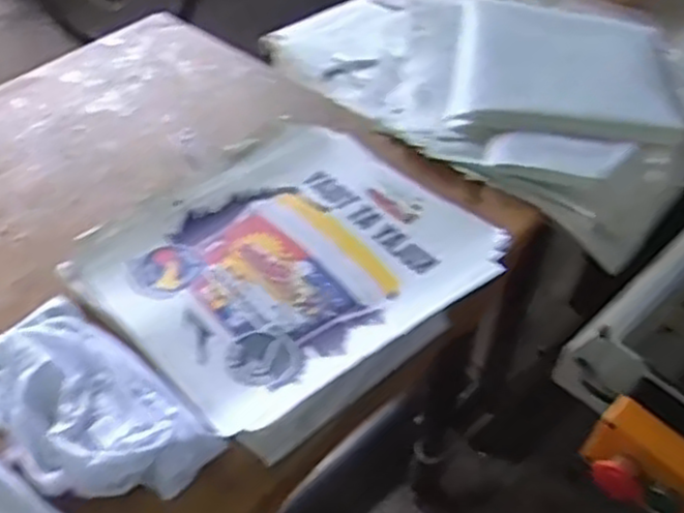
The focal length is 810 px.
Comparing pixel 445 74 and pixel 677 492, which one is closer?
pixel 677 492

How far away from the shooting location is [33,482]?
75.0 centimetres

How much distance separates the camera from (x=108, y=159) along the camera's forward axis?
1.066m

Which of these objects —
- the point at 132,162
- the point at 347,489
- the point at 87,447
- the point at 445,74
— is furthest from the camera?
the point at 347,489

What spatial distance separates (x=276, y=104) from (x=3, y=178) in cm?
40.4

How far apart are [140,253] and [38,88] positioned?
395 millimetres

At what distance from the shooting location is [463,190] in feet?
3.524

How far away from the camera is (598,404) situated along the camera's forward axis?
0.757 metres

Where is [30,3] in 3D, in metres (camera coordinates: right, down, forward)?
(-1.027, -0.834, 2.659)

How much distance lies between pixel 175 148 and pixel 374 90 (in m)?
0.314

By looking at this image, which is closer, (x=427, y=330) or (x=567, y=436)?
(x=427, y=330)

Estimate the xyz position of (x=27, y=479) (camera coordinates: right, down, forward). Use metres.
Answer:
(-0.293, 0.207, 0.750)

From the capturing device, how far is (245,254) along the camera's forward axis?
3.118 feet

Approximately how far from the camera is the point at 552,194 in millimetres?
1069

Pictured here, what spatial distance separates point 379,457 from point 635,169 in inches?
29.12

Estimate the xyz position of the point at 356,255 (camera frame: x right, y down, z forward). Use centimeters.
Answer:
(1.7, -0.1, 96.7)

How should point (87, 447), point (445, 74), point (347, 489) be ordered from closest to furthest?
point (87, 447) → point (445, 74) → point (347, 489)

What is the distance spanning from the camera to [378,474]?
152.5 cm

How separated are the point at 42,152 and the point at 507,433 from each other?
39.08 inches

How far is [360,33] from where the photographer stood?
1.443 meters

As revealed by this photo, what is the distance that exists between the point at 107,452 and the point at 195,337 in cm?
17.3

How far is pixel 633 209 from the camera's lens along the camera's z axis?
1098 mm

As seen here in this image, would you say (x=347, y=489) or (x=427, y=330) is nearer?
(x=427, y=330)
